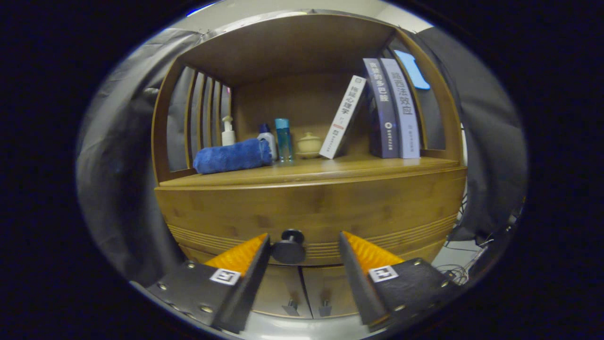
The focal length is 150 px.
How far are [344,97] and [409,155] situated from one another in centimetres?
20.9

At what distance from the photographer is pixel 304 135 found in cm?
50.7

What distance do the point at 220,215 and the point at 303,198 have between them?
0.121m

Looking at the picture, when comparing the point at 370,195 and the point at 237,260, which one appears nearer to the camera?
the point at 237,260

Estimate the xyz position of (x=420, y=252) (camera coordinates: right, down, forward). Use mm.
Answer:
(186, 142, 168)

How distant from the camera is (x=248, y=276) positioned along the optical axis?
0.231 ft

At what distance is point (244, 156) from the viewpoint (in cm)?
29.2

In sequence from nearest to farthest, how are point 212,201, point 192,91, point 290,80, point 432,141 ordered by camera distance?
1. point 212,201
2. point 192,91
3. point 290,80
4. point 432,141

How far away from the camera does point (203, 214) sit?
7.39 inches

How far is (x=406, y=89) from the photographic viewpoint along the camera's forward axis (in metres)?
0.201

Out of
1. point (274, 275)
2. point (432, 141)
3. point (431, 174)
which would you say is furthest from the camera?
point (432, 141)

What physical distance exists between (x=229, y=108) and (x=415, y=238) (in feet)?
2.217

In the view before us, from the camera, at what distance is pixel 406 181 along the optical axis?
0.157 metres

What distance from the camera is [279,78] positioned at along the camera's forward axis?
47.1 cm

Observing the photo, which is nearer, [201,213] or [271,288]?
[201,213]

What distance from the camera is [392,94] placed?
22.4cm

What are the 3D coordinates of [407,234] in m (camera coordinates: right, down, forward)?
(0.142, 0.093, 0.168)

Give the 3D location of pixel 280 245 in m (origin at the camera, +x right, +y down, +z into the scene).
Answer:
(-0.025, 0.079, 0.139)

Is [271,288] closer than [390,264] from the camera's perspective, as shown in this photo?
No

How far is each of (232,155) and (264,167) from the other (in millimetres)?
74

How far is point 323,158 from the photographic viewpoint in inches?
15.59

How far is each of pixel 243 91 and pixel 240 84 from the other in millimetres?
43

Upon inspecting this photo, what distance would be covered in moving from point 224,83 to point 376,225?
659 millimetres
